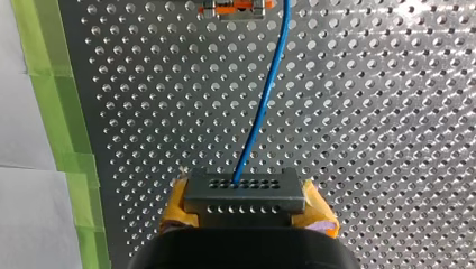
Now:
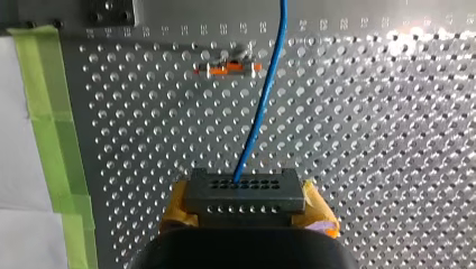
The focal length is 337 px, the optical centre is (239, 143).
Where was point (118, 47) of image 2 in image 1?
out of view
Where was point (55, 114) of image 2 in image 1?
[54, 69]
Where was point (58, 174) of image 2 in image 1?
[61, 132]
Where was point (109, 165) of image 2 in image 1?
[112, 123]
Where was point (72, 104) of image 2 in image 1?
[71, 59]
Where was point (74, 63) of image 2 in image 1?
[72, 16]
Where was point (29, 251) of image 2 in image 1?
[35, 209]
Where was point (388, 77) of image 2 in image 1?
[406, 30]
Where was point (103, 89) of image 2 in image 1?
[103, 42]
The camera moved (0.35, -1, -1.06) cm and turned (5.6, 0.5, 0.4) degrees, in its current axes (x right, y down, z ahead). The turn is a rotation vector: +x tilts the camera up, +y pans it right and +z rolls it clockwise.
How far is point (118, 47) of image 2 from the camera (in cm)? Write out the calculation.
In image 1: out of view, so can't triangulate
Depth by eye ≈ 35.7 cm
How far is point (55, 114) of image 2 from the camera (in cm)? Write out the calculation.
In image 1: (54, 69)
Lens distortion: small
Corrected for the turn = (54, 69) rotated by (-5.6, -0.5, -0.4) degrees = (53, 104)
Parallax in y = 104 - 114 = -10 px
Pixels from centre = 104 - 143 = -39 px
Depth = (focal length × move down - pixels from centre × move ahead) / parallax = (337 × (-1) - (-39) × (-1.06)) / (-10) = (-337 - 41.34) / (-10) = -378.34 / (-10) = 37.8 cm
